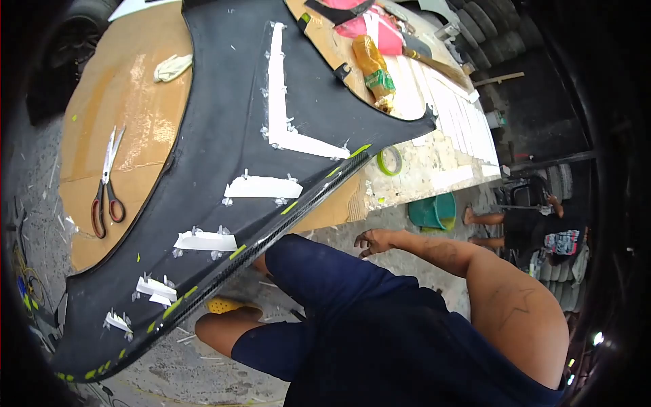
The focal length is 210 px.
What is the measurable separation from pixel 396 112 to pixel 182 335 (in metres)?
1.357

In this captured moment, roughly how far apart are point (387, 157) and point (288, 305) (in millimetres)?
827

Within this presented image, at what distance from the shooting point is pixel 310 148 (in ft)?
1.391

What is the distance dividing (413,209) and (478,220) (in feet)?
3.380

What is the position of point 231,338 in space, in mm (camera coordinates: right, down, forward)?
(-217, 324, 383)

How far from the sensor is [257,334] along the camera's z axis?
1.341 feet

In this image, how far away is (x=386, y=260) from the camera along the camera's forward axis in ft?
4.077

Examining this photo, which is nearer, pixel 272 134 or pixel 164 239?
pixel 164 239

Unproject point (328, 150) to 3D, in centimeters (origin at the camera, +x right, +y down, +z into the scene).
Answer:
(1.2, -10.9, 42.9)

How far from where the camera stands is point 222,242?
0.294 metres

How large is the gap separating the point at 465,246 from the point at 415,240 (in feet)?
0.430

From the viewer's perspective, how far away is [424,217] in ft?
4.088

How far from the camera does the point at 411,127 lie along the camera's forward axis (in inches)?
18.98

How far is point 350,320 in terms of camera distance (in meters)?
0.387

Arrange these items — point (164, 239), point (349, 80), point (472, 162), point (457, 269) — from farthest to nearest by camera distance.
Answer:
point (472, 162) > point (349, 80) > point (457, 269) > point (164, 239)

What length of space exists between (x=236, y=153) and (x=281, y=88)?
19.5cm

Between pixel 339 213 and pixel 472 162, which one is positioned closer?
pixel 339 213

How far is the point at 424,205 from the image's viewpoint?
4.050 feet

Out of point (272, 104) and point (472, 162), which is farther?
point (472, 162)

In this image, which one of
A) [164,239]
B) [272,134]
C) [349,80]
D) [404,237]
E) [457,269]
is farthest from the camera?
[349,80]

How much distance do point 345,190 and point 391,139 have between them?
0.539 feet

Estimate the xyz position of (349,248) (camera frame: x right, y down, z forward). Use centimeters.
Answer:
(14.4, 25.0, 111.9)

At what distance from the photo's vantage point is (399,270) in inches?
50.24
